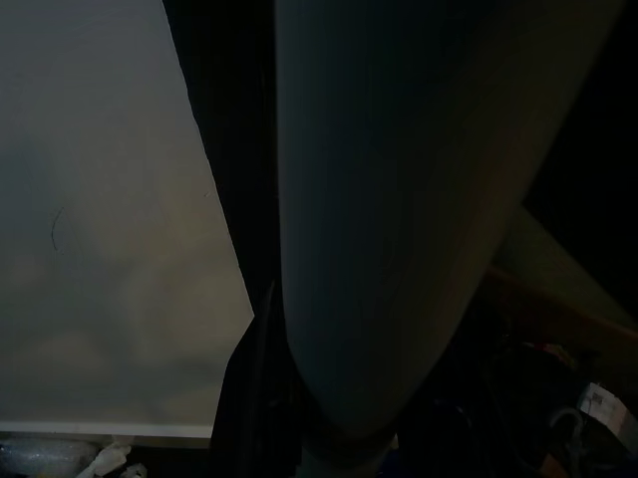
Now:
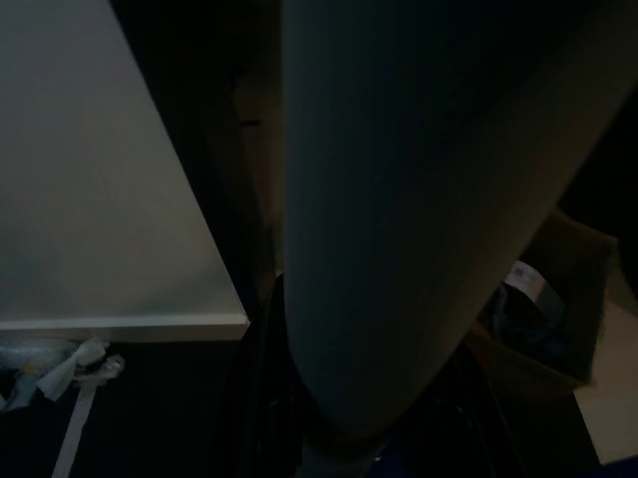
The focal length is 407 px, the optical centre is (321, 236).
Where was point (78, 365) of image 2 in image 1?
[95, 475]
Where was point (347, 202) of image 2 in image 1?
moved
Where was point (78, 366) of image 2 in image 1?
[95, 476]
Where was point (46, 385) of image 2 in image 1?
out of view
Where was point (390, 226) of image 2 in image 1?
moved
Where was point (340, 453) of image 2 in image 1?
on the gripper
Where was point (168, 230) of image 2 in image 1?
hidden
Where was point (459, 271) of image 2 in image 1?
on the gripper
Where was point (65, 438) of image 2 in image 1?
out of view
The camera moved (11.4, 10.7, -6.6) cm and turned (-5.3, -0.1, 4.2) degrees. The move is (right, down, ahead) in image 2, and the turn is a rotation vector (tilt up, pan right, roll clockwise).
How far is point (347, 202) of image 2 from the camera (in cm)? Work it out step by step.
Match in image 1: it moved, so can't triangulate
Depth by eye ≈ 5.7 cm
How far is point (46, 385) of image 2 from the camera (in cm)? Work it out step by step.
Match in image 1: out of view, so can't triangulate
Depth by eye ≈ 69.0 cm
